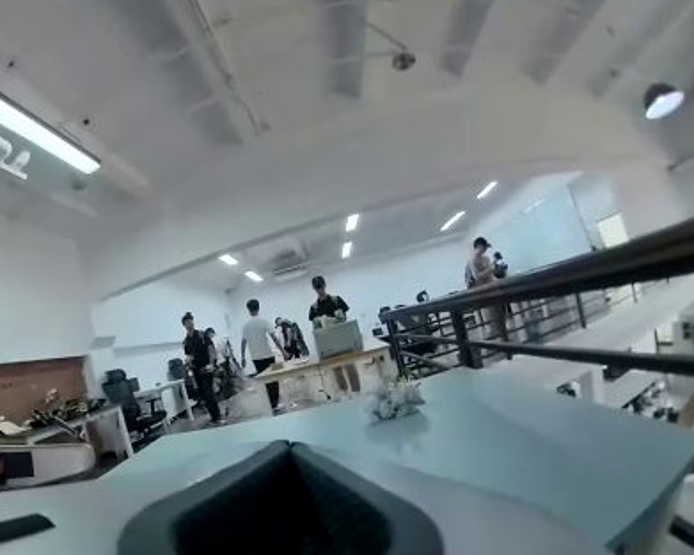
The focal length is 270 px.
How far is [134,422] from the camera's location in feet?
7.490

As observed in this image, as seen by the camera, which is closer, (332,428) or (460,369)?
(332,428)

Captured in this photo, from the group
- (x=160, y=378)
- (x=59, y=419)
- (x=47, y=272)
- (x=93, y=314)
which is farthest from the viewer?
(x=160, y=378)

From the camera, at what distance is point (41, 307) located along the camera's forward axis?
1.777 meters

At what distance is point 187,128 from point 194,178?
63.0 centimetres

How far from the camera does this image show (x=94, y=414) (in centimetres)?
159.8

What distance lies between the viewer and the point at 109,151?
6.683 feet

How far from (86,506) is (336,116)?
3.782m

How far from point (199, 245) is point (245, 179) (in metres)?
0.918

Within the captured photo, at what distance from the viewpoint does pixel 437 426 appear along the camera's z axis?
534 millimetres

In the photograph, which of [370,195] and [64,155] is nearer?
[64,155]

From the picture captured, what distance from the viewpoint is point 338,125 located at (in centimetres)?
308.4

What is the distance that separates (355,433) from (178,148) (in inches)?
131.04

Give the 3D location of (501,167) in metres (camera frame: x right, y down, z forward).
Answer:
(1.901, -1.352, 3.130)

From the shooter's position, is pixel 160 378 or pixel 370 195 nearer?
pixel 370 195

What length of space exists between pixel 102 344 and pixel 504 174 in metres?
5.635

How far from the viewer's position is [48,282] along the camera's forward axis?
6.427ft

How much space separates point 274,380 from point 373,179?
230.6cm

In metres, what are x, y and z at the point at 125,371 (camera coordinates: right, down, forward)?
(-3.100, 1.279, 2.815)

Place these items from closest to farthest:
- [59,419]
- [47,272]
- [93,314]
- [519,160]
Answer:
[59,419] → [47,272] → [93,314] → [519,160]

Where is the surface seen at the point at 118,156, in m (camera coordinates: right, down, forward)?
(-2.373, -1.425, 2.174)

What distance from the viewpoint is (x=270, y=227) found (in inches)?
108.80

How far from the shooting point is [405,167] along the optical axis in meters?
3.020
